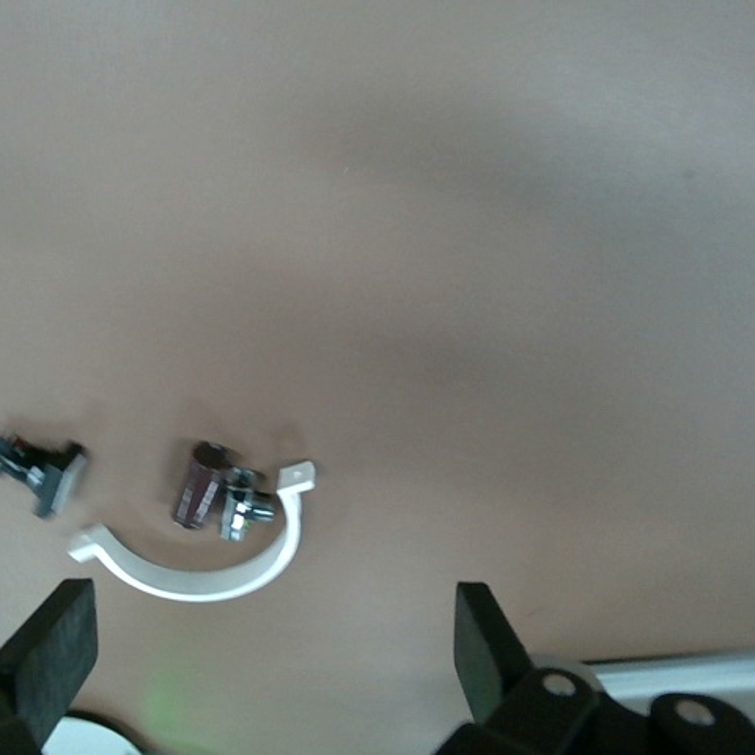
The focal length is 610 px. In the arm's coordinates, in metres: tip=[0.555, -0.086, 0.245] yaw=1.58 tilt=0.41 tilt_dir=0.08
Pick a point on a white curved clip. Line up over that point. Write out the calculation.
White curved clip: at (230, 582)
Spot straight below the gripper: (282, 293)
Error right in the image ≈ -0.053 m
Error up in the image ≈ -0.243 m
Image right, in the arm's axes = (cos(yaw), sin(yaw)) = (cos(1.58), sin(1.58)) = (-0.009, 1.000)
Image up, in the arm's axes = (-sin(yaw), cos(yaw)) = (-1.000, -0.009)
Move = error right × image right + error up × image up = -0.053 × (-0.009, 1.000) + (-0.243) × (-1.000, -0.009) = (0.243, -0.051) m
New position = tip + move = (0.555, -0.086) + (0.243, -0.051) = (0.798, -0.137) m
Length of the move = √(0.243² + (-0.051)²) = 0.248 m
Lined up before moving (within 0.02 m)? 0.248 ≥ 0.02, so no
